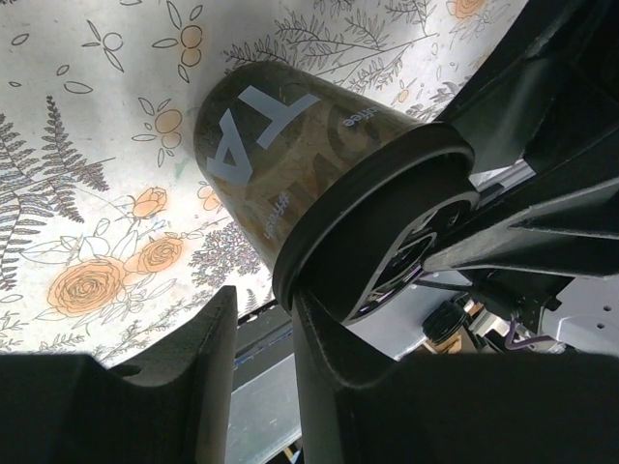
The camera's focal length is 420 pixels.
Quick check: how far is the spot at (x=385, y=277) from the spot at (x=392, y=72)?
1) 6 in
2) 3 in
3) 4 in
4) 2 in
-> 1) 6 in
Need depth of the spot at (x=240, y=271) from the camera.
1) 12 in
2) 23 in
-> 1) 12 in
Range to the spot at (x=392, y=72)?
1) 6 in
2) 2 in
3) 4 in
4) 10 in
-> 4) 10 in
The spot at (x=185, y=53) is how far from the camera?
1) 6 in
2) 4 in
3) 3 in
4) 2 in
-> 1) 6 in
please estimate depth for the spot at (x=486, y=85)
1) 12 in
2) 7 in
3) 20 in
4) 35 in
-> 2) 7 in
